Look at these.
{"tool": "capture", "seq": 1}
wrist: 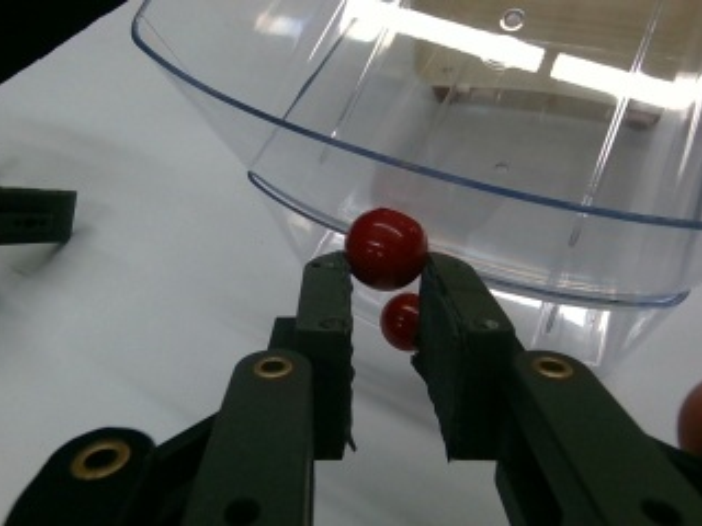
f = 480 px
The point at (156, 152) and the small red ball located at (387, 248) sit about 208 millimeters from each other.
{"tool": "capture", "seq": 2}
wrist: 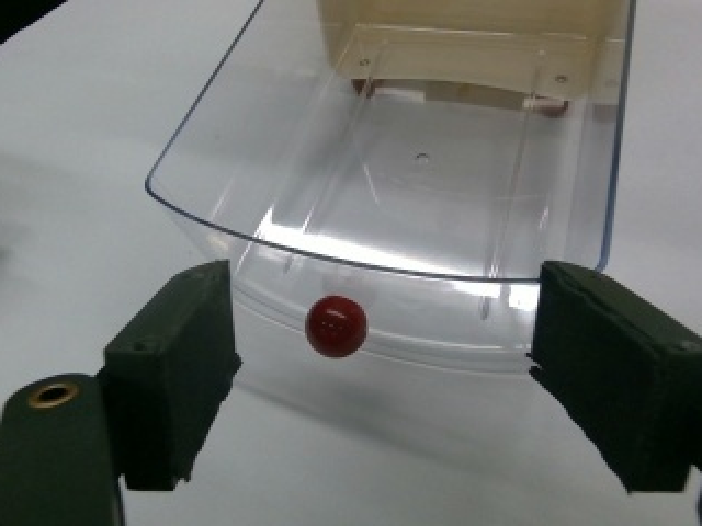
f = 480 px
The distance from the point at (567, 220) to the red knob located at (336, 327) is 113 millimeters.
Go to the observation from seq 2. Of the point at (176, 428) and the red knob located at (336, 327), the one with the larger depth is the red knob located at (336, 327).
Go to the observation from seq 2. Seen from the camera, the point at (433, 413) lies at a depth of 147 millimeters.
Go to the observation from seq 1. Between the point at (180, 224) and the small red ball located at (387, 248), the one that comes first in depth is the small red ball located at (387, 248).
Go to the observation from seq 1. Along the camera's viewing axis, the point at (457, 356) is 76 millimeters out.
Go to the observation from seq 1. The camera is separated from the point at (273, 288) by 196 millimeters.
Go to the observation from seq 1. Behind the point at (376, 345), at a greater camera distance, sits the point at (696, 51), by 79 millimeters.
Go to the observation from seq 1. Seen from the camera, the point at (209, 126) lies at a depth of 269 millimeters.
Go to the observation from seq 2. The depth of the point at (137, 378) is 66 millimeters.
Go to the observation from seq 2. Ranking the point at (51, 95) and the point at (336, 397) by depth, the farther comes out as the point at (51, 95).
